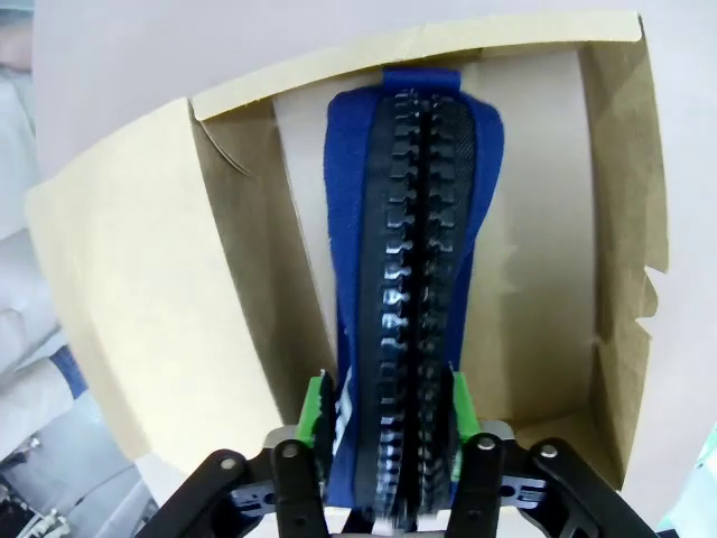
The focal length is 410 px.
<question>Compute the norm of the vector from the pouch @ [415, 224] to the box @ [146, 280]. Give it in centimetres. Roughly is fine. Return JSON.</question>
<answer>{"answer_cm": 15}</answer>
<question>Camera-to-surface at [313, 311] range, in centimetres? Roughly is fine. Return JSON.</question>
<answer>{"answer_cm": 26}</answer>
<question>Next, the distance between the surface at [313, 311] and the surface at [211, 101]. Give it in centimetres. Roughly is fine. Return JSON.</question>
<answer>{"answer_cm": 15}</answer>
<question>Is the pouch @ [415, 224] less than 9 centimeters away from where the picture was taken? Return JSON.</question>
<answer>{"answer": false}</answer>
